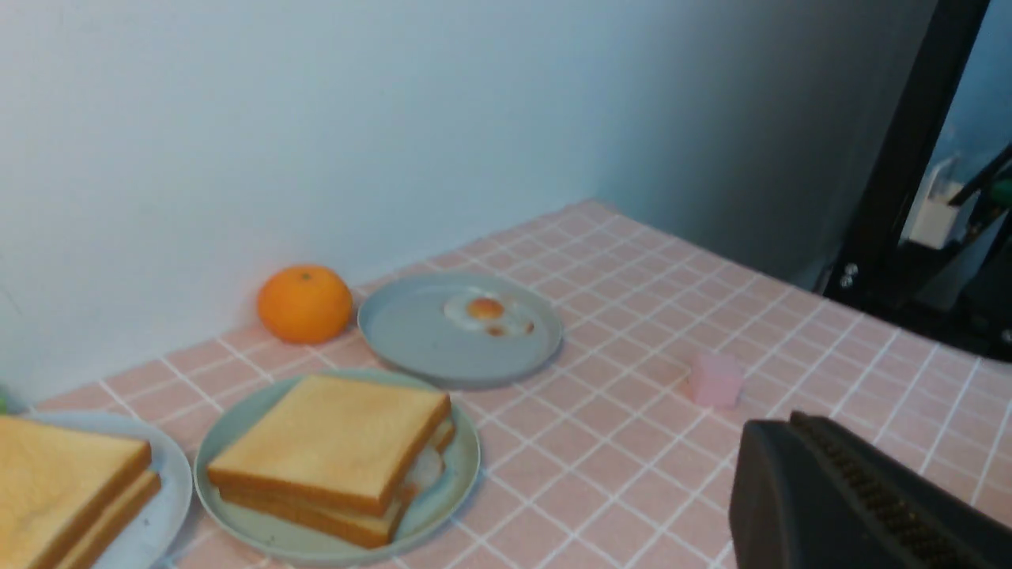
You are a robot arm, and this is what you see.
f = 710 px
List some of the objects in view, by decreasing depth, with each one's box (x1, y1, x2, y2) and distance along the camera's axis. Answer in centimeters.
- fried egg: [443, 289, 534, 337], 69.7 cm
- gray plate: [358, 273, 563, 389], 66.9 cm
- orange fruit: [257, 265, 353, 344], 60.7 cm
- pink cube: [689, 353, 744, 408], 60.2 cm
- sandwich: [208, 376, 455, 548], 44.6 cm
- green plate: [194, 370, 481, 567], 44.3 cm
- white plate: [22, 412, 193, 569], 43.2 cm
- sandwich: [0, 416, 158, 569], 41.1 cm

